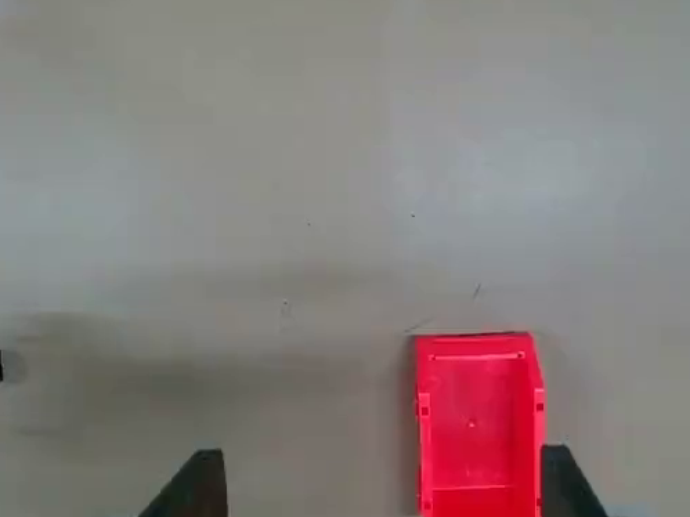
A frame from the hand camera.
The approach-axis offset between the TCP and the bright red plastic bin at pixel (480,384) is 371 millimeters.
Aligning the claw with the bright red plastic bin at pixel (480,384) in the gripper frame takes 71 millimeters to the right and 111 millimeters down.
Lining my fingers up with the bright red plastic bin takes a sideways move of 71 millimeters to the right.
